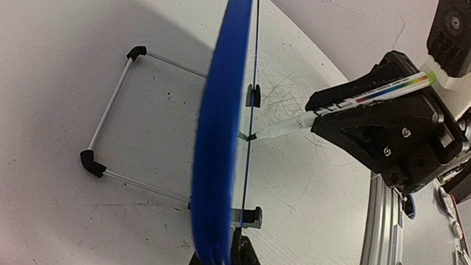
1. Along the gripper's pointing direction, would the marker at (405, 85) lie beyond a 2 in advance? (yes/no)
Yes
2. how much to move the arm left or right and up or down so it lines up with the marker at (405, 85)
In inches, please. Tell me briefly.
Translate 4.5 in right and 1.5 in up.
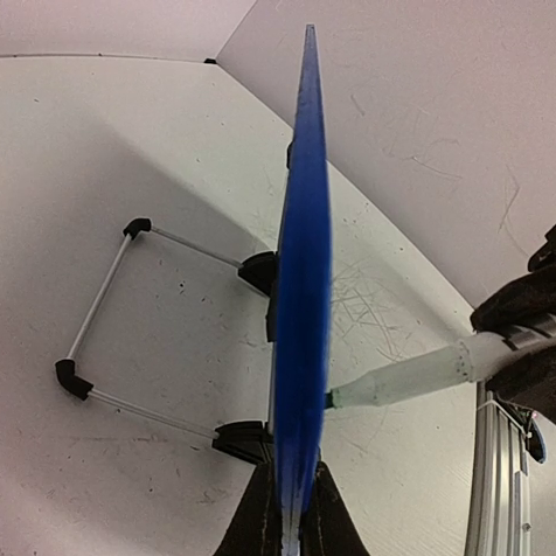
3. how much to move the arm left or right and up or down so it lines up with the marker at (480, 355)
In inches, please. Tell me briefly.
Translate 1.5 in right and 1.6 in up.
